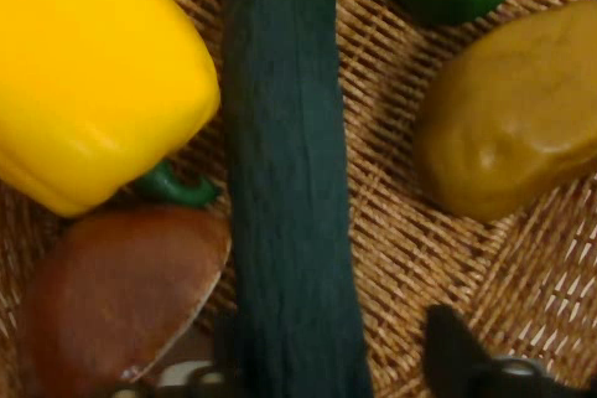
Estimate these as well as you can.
Q: Moving the brown mushroom the least distance sideways to touch a side border, which border, left or right, would it touch?
A. left
B. right
A: A.
Q: Rotating the image by a full turn, which half holds the brown mushroom, left or right?
A. left
B. right
A: A.
Q: If you convert top-origin pixel y to y-up coordinates using y' = height - y, which has the smaller y', the cucumber or the brown mushroom?
A. the cucumber
B. the brown mushroom
A: B.
